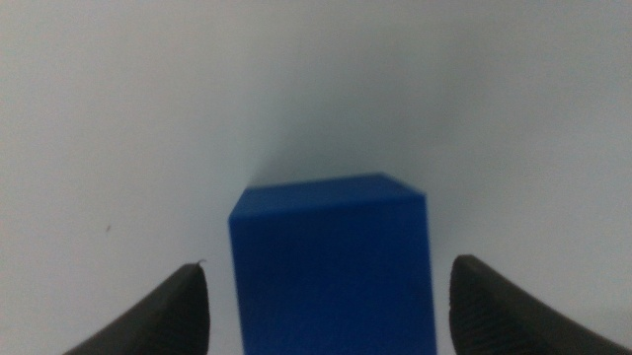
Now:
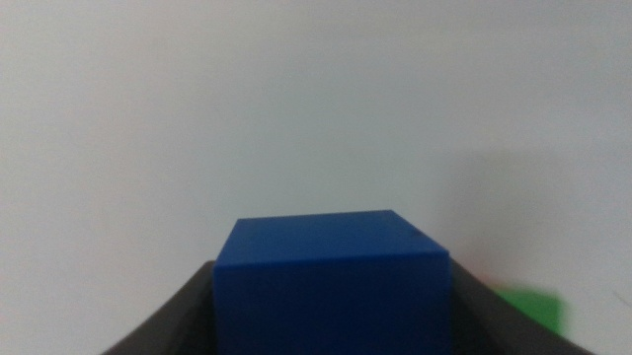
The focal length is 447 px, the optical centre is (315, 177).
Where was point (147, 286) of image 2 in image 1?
out of view
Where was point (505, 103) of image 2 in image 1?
out of view
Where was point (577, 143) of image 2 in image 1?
out of view
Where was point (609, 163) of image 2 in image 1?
out of view
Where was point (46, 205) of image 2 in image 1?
out of view
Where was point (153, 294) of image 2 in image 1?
out of view
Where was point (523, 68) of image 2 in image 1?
out of view
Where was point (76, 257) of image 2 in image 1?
out of view
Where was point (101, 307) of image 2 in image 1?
out of view
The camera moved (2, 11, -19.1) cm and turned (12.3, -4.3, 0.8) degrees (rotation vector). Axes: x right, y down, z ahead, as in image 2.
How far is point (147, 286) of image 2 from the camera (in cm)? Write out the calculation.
Same point in image 1: out of view, so can't triangulate
Depth ≈ 33.3 cm
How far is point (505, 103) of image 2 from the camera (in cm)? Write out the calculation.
Same point in image 1: out of view, so can't triangulate
Depth ≈ 34.9 cm
